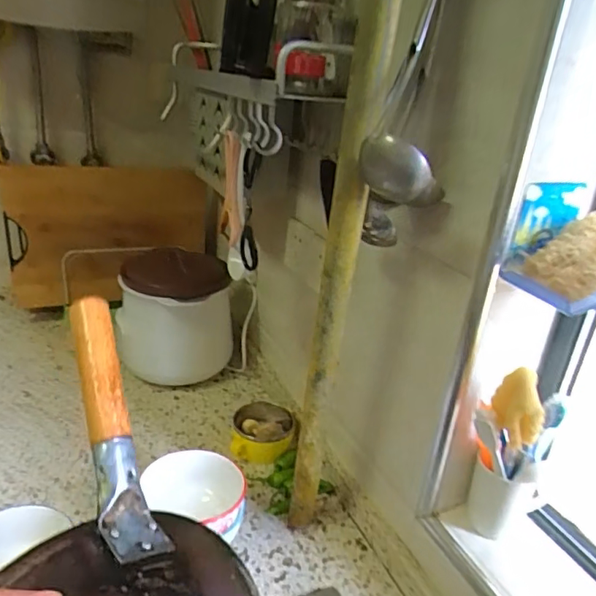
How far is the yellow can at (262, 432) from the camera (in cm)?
82.1
